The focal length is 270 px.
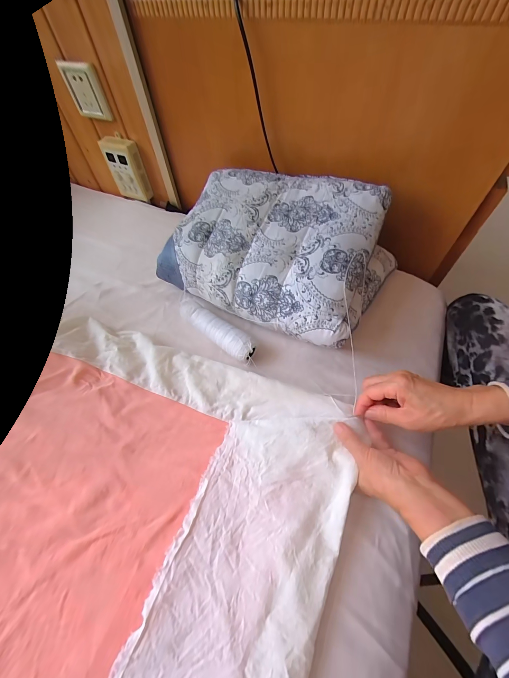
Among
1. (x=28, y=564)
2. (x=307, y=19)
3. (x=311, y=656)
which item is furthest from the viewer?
(x=307, y=19)

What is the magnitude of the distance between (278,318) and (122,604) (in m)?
0.364

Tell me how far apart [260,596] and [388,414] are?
23.2 cm

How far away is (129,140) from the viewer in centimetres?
59.3

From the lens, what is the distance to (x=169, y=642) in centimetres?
25.9

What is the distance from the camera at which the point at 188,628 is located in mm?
264

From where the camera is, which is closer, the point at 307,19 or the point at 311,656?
the point at 311,656

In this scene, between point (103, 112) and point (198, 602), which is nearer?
point (198, 602)

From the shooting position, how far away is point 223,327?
42.8 centimetres

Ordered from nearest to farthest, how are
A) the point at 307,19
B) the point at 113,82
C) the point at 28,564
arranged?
the point at 28,564 → the point at 307,19 → the point at 113,82

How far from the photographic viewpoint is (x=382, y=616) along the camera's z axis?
0.889ft

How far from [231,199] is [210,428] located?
0.380 m

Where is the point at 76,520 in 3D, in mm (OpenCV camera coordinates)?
(-206, 211, 314)

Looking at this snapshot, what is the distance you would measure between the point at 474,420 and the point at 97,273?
637 mm

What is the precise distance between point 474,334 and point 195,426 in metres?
0.440

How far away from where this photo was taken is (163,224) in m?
0.644

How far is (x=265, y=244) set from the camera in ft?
1.370

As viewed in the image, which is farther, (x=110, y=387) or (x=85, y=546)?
(x=110, y=387)

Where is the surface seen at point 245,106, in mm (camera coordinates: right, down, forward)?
(-15, -384, 449)

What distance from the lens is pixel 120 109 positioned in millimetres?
548

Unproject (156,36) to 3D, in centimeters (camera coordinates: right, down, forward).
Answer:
(-15.5, -47.9, 42.9)

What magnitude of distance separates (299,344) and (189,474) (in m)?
0.246

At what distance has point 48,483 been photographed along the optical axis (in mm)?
333
